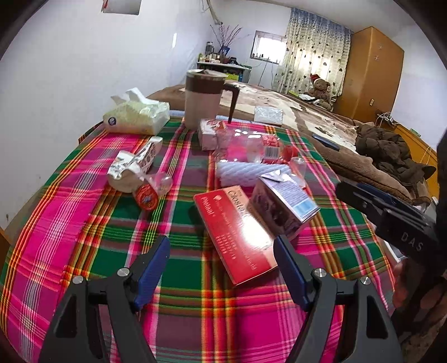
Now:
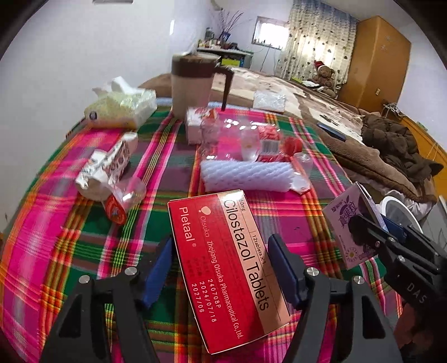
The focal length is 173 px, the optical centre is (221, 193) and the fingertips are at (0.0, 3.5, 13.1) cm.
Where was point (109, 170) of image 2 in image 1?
[140, 165]
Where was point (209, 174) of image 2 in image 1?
[225, 172]
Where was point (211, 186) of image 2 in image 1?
[226, 181]
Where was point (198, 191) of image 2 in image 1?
[215, 186]
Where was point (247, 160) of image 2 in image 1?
[254, 162]
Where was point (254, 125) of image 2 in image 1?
[258, 134]
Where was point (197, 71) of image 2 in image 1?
[209, 87]
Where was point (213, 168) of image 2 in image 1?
[227, 167]
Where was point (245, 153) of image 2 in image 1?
[252, 157]
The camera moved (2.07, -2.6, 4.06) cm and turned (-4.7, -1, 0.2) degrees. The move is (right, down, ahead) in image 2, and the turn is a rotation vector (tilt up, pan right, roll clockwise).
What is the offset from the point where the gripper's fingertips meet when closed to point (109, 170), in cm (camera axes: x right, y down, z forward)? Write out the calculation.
In image 1: (140, 165)
Lens distortion: too large to triangulate
Depth ≈ 14.7 cm
Right of the camera ≈ -11.3 cm
Down from the camera ≈ -2.4 cm
From the fingertips = (right, down, depth) - fingertips = (-11.3, -2.4, 14.7) - (0.0, 3.5, 13.1) = (-11.3, -5.9, 1.6) cm
Would closing now pinch that exact spot? no
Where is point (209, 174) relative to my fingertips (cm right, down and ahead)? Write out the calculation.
In image 1: (225, 172)
Lens distortion: small
Corrected for the turn = (225, 172) rotated by (4.7, 1, -0.2) degrees = (228, 157)
Parallax in x = 228 - 209 = 19 px
Pixels from centre = 228 - 221 = 7 px
Depth = (focal length · move right - pixels from centre · move ahead) / parallax = (173 · 2.07 - 7 · 4.06) / 19 = (358.11 - 28.42) / 19 = 329.69 / 19 = 17.4 cm
Right of the camera = (x - centre x) · depth / focal length = (209 - 221) · 17.4 / 173 = -1.2 cm
Down from the camera = (y - centre y) · depth / focal length = (174 - 193) · 17.4 / 173 = -1.9 cm
From the fingertips = (right, down, depth) - fingertips = (-1.2, -1.9, 17.4) - (0.0, 3.5, 13.1) = (-1.2, -5.4, 4.3) cm
Would closing now pinch that exact spot? no
